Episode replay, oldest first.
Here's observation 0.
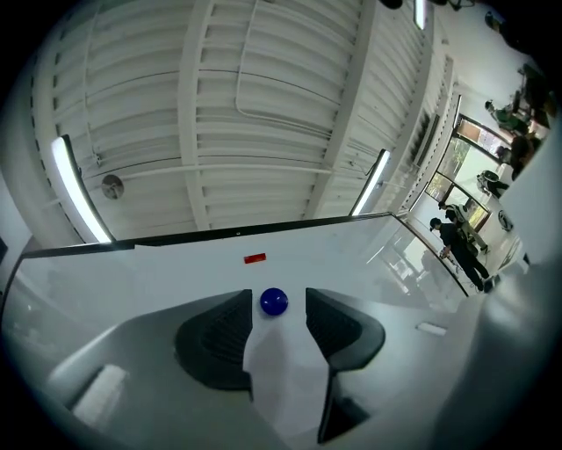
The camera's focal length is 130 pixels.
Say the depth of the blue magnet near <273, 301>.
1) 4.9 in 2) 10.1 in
1) 4.9 in
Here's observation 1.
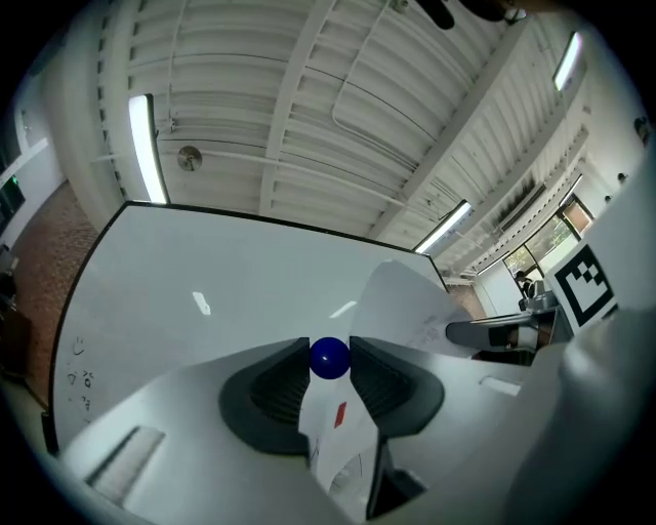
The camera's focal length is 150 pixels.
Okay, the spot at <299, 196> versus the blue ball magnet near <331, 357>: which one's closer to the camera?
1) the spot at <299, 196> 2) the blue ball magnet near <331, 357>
2) the blue ball magnet near <331, 357>
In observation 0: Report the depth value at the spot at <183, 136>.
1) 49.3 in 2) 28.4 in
2) 28.4 in
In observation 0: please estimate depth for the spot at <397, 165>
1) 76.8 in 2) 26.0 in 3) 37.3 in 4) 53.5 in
1) 76.8 in
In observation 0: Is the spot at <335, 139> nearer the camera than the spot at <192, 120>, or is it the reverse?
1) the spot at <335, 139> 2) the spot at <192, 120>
2) the spot at <192, 120>
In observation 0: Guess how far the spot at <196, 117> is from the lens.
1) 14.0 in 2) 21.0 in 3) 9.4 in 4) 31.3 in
4) 31.3 in
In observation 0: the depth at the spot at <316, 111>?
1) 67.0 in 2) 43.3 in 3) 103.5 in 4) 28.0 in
2) 43.3 in
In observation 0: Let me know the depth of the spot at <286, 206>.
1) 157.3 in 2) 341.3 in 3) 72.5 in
3) 72.5 in
